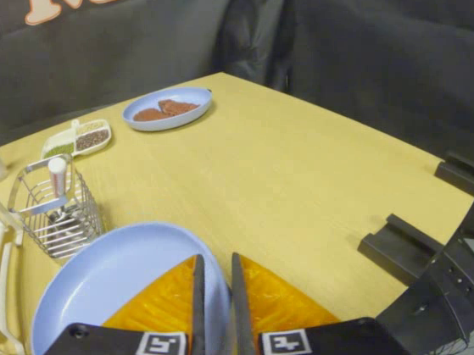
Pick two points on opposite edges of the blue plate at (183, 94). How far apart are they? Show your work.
Physical size ≈ 19.7 cm
Opposite edges: (125, 119), (211, 98)
Size in pixels = √((211 − 125)² + (119 − 98)²) = 89 px
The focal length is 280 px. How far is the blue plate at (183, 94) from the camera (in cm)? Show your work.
Distance = focal length × physical size ÷ size in pixels = 280 × 19.7 ÷ 89 = 62.0 cm
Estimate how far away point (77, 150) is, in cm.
48.8
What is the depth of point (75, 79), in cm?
74.9
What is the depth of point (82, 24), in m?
0.682
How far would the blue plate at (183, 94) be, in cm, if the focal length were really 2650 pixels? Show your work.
Distance = focal length × physical size ÷ size in pixels = 2650 × 19.7 ÷ 89 = 586.6 cm
